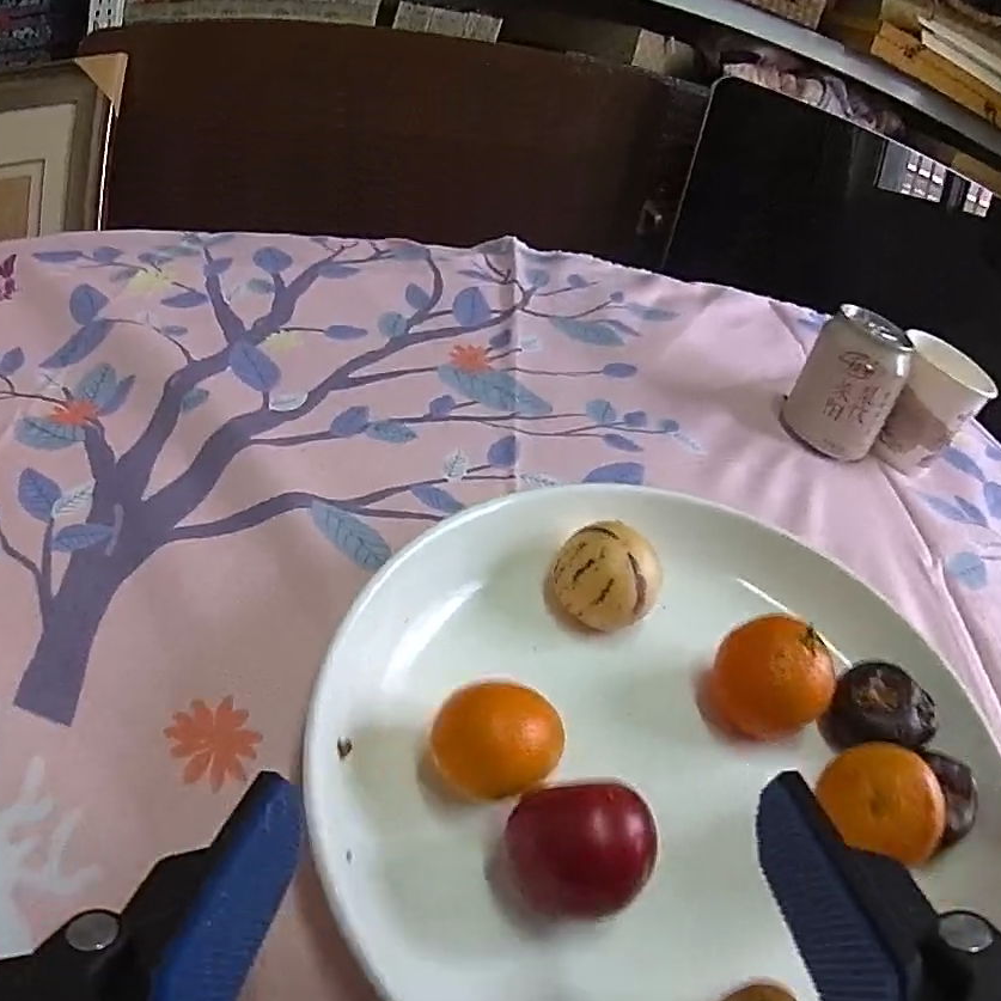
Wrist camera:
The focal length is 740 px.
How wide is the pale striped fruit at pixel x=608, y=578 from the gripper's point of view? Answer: 39 millimeters
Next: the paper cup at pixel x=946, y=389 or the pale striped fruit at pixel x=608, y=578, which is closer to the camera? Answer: The pale striped fruit
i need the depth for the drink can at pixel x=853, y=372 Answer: 408 millimeters
